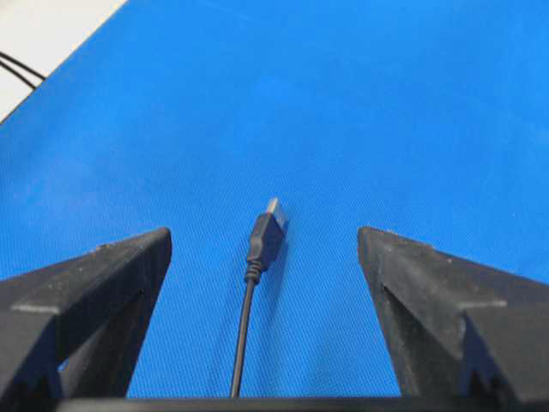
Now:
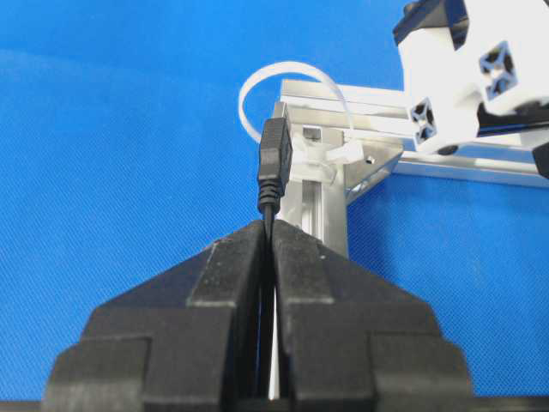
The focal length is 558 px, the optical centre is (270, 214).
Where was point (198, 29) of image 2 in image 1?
[540, 69]
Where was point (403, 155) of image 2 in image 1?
out of view
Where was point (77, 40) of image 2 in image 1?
[435, 57]
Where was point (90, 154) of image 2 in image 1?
[452, 151]
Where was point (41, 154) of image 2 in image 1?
[411, 142]
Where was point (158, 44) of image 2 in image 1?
[504, 74]
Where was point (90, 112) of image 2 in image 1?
[450, 117]
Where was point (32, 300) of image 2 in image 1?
hidden
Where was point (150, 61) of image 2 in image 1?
[499, 87]
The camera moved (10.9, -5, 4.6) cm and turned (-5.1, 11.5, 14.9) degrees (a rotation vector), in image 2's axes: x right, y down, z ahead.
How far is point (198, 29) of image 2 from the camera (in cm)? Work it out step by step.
In image 1: (540, 69)
Lens distortion: small
Without the rotation = (540, 69) rotated by (5.1, -11.5, -14.9) degrees = (370, -23)
Parallax in x = 370 − 198 = 172 px
Pixels from centre = 370 − 270 = 100 px
Depth = (focal length × move right − pixels from centre × move ahead) ÷ parallax = (558 × 10.9 − 100 × 4.6) ÷ 172 = (6082.2 − 460) ÷ 172 = 5622.2 ÷ 172 = 32.7 cm
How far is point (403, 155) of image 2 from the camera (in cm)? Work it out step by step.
In image 1: out of view, so can't triangulate
Depth ≈ 26.5 cm
